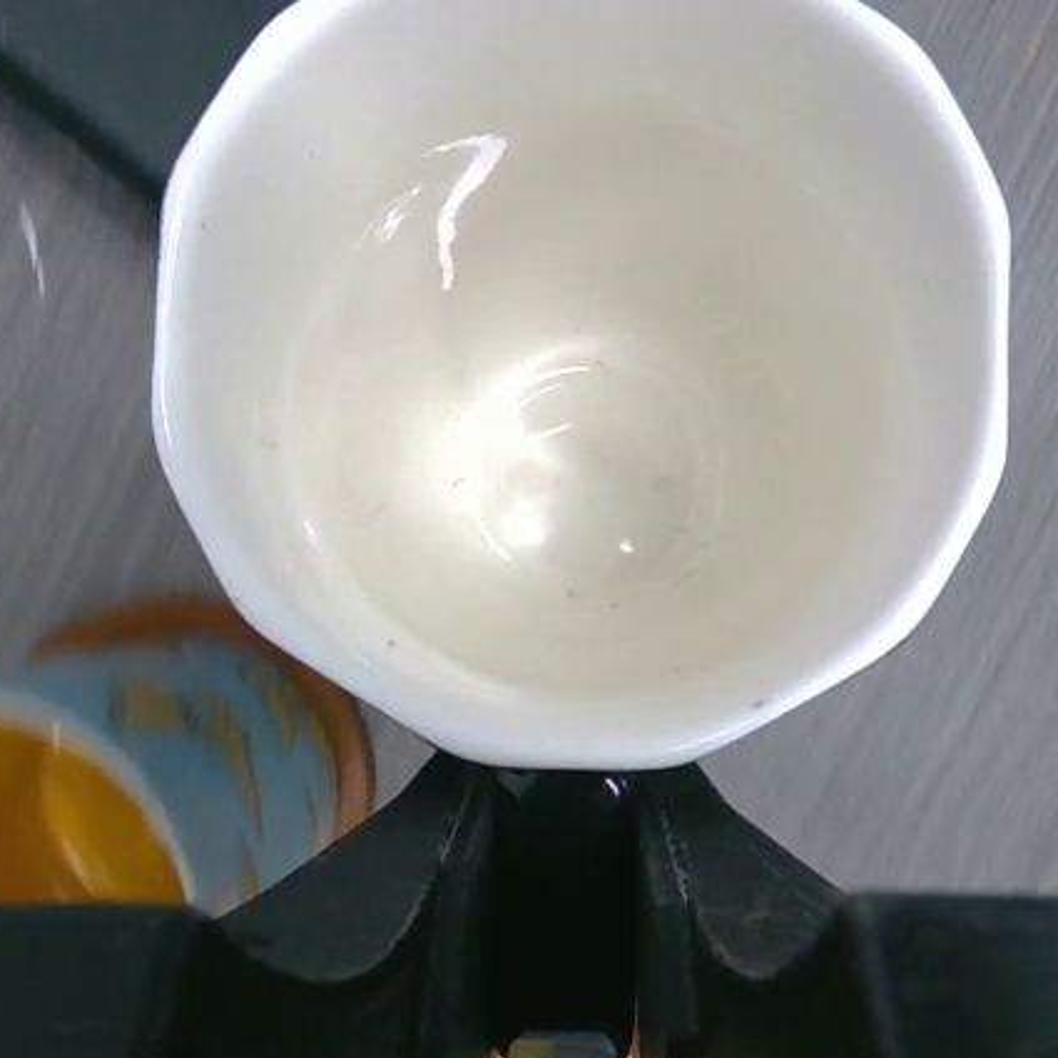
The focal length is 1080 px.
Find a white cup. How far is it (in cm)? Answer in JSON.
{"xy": [591, 242], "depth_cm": 10.9}
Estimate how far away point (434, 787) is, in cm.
11.2
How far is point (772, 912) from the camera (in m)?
0.08
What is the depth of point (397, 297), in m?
0.11
